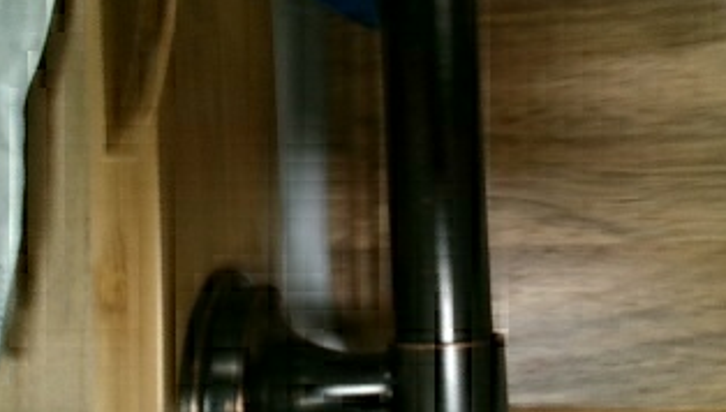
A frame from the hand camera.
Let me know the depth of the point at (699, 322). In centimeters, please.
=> 20.7 centimeters.
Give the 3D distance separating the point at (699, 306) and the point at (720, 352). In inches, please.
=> 0.6 inches or so.
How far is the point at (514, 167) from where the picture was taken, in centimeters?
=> 21.6 centimeters or so.
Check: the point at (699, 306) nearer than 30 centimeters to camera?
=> yes
